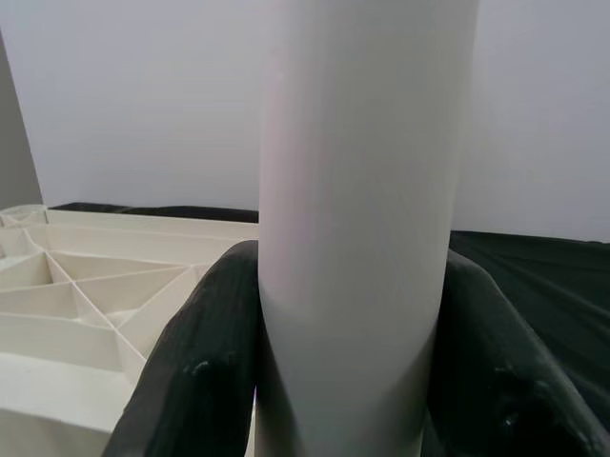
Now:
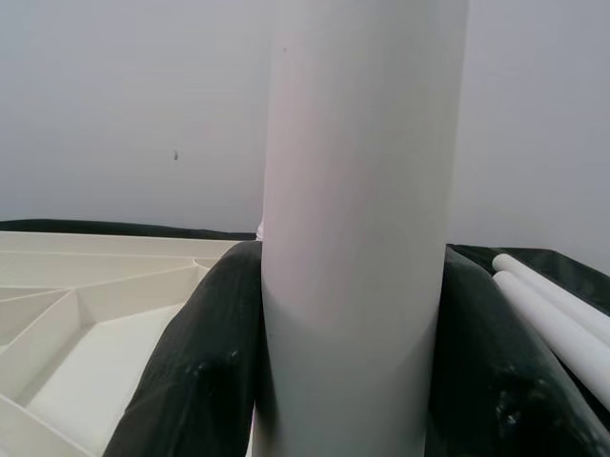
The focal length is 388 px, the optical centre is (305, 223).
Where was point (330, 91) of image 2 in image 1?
[280, 113]
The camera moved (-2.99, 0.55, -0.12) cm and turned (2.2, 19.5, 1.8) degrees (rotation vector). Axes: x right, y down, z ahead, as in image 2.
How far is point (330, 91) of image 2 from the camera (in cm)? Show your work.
In image 1: (280, 113)
Lens distortion: small
Without the rotation = (280, 113) rotated by (-2.2, -19.5, -1.8) degrees = (136, 123)
Parallax in x = 136 − 330 = -194 px
Pixels from centre = 136 − 305 = -169 px
Depth = (focal length × move right − pixels from centre × move ahead) ÷ parallax = (388 × (-2.99) − (-169) × (-0.12)) ÷ (-194) = (-1160.12 − 20.28) ÷ (-194) = -1180.4 ÷ (-194) = 6.1 cm
